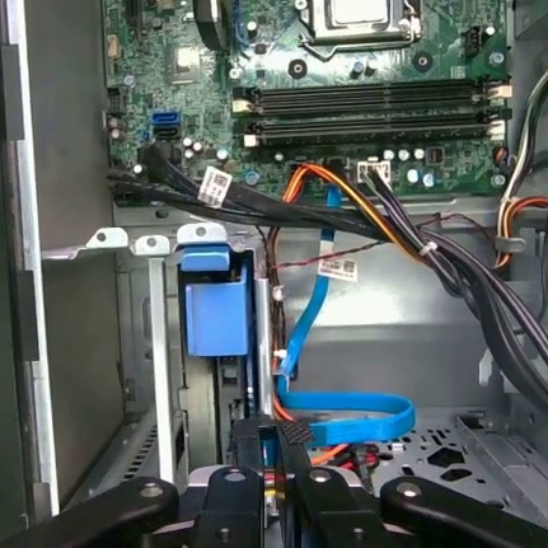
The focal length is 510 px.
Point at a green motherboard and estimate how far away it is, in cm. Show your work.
Position in the image: (389, 87)
Opposite edges: (106, 67), (506, 67)
Size in the image = 506 - 106 = 400 px
True size ~ 24.7 cm
Depth = focal length * true size / size in the image = 510 * 24.7 / 400 = 31.5 cm
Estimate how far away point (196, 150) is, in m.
0.315
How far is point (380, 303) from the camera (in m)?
0.336
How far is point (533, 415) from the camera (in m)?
0.295
